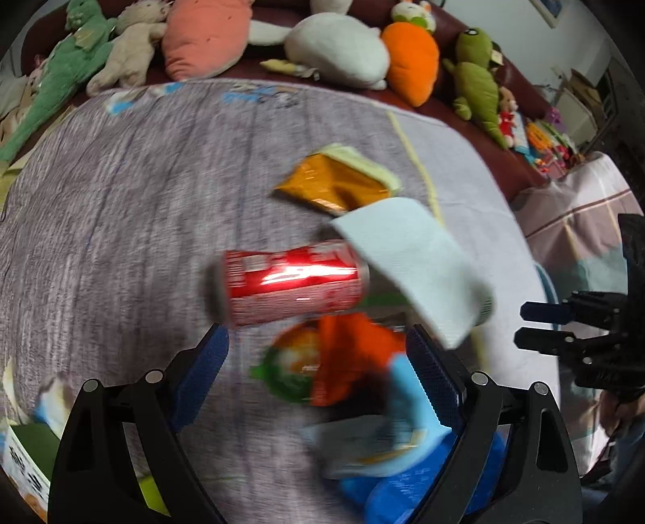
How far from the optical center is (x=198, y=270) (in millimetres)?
188

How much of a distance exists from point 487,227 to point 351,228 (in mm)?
281

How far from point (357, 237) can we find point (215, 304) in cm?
12.2

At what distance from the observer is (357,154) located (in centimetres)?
24.3

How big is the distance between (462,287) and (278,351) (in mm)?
148

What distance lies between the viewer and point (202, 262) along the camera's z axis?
192 mm

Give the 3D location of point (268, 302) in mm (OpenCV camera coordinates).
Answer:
(-28, 24, 144)

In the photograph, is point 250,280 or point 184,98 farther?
point 184,98

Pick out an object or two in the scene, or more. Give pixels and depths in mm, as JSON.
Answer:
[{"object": "orange packet", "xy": [330, 185], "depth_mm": 234}, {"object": "red can", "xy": [294, 282], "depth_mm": 149}]

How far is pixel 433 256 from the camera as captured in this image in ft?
0.61

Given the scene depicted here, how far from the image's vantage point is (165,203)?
20.6 cm

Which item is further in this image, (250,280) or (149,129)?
(149,129)

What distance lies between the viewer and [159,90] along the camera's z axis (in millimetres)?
278

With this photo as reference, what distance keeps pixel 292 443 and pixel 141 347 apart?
0.14 metres

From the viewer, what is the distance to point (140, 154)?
227 mm

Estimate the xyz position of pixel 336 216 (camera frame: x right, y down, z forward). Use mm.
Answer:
(21, -47, 251)

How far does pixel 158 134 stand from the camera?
24.7 cm

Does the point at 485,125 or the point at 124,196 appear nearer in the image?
the point at 124,196
